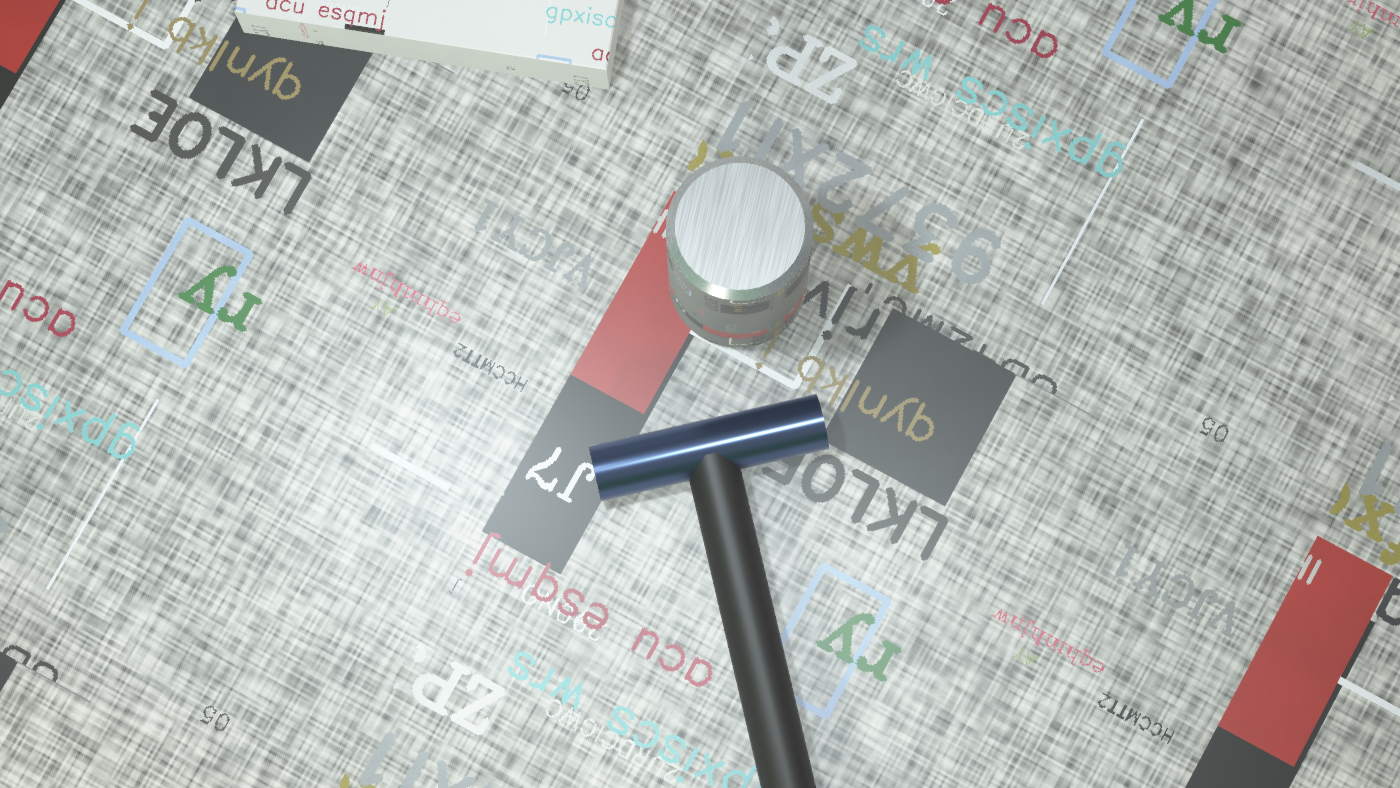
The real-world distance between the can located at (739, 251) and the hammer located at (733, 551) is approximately 16 cm.
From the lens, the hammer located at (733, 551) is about 170 cm away.
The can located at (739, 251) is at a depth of 163 cm.
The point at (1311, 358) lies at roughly 175 cm from the camera.
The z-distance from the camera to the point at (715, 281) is 163 cm.
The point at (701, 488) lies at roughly 171 cm from the camera.
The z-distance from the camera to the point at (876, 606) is 173 cm.
